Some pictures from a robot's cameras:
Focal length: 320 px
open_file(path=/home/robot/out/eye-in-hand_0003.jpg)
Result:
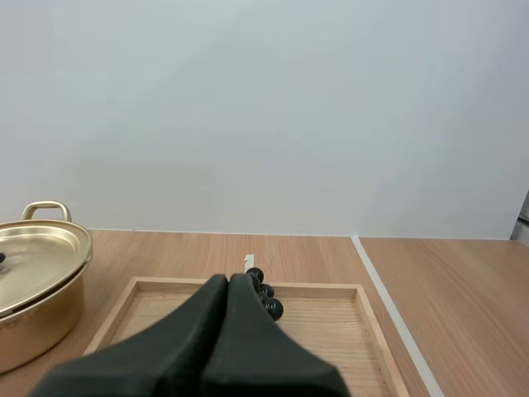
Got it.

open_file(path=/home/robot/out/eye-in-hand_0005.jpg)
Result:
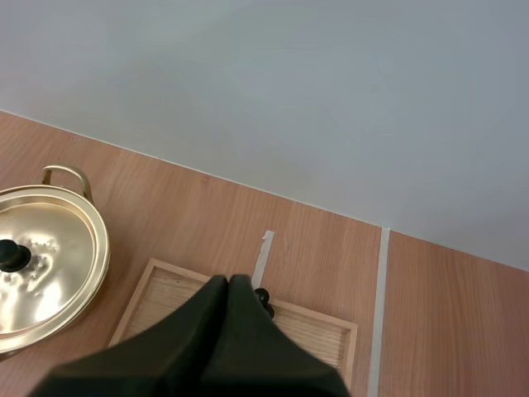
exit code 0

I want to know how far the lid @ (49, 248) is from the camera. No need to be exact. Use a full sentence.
Relative to the camera, the lid @ (49, 248) sits at a depth of 32 centimetres.
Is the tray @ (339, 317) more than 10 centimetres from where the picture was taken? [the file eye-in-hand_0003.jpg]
yes
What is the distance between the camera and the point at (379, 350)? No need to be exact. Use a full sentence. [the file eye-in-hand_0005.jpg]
From the lens, the point at (379, 350) is about 39 centimetres away.
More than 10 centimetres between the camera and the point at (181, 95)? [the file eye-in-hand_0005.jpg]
yes
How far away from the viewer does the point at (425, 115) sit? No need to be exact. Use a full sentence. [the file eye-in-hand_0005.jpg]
The z-distance from the camera to the point at (425, 115) is 29 centimetres.
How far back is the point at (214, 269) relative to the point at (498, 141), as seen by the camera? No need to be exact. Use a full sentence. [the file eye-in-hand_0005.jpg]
Relative to the point at (498, 141), the point at (214, 269) is further back by 12 centimetres.
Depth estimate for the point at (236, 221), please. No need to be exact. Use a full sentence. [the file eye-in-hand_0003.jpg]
The photo places the point at (236, 221) at a depth of 50 centimetres.
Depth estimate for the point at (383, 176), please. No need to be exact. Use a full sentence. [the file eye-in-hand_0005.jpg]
Along the camera's viewing axis, the point at (383, 176) is 38 centimetres out.
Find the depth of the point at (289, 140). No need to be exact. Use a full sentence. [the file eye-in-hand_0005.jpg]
The camera sees the point at (289, 140) at a depth of 37 centimetres.
